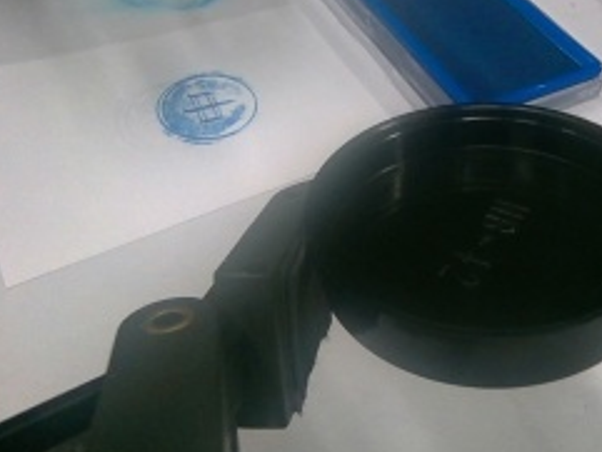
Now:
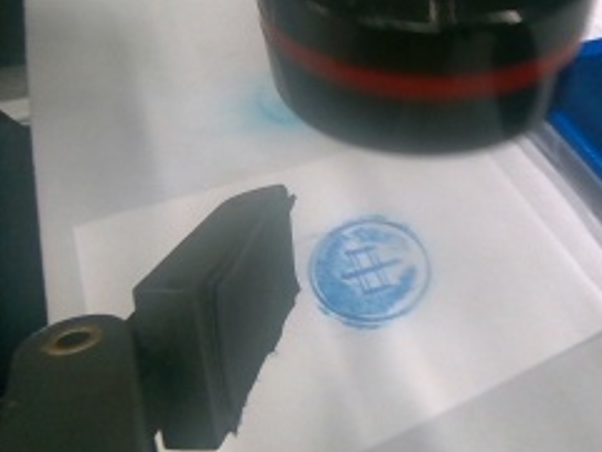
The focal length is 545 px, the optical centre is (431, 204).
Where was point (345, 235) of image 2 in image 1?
[189, 85]
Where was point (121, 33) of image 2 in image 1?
out of view
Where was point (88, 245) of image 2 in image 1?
out of view
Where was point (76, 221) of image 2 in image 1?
out of view
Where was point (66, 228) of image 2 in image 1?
out of view
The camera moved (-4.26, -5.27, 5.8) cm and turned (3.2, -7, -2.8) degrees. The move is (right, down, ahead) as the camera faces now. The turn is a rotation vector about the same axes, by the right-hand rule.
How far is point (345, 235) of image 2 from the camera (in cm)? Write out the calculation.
Match in image 1: (189, 85)
Lens distortion: small
With the camera's turn undone = (189, 85) rotated by (-3.2, 7, 2.8) degrees = (272, 112)
Parallax in y = 112 - 235 = -123 px
Pixels from centre = 112 - 204 = -92 px
Depth = (focal length × move down - pixels from centre × move ahead) / parallax = (545 × (-5.27) - (-92) × 5.8) / (-123) = (-2872.15 - (-533.6)) / (-123) = -2338.55 / (-123) = 19.0 cm
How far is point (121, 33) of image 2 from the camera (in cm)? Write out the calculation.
Match in image 1: out of view, so can't triangulate
Estimated depth ≈ 24.8 cm
